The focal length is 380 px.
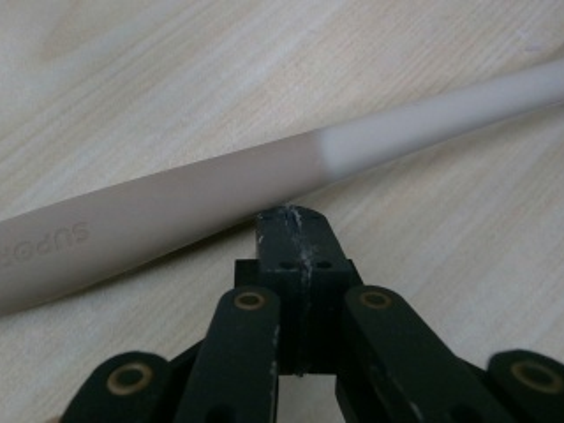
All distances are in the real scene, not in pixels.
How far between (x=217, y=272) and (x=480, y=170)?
0.092 meters

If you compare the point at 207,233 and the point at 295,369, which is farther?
the point at 207,233

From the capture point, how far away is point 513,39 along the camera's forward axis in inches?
5.57

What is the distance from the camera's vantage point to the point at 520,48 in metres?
0.141

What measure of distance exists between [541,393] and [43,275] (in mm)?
106

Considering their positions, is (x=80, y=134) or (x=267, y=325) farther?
(x=80, y=134)

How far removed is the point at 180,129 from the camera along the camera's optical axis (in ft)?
0.397

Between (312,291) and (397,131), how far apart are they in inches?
2.32

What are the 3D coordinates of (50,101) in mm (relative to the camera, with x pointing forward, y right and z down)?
(117, -74, -35)

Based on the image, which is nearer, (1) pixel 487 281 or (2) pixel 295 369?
(2) pixel 295 369

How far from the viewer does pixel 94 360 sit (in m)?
0.106

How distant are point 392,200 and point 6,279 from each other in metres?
0.113

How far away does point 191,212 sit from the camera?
10.2 cm

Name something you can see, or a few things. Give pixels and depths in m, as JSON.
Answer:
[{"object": "taupe handle", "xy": [148, 212], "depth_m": 0.099}]

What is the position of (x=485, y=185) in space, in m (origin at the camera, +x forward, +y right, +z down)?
(0.130, 0.067, -0.008)

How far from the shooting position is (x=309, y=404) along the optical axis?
103 millimetres

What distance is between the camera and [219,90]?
0.410 feet

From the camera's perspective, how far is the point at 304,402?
0.105 meters
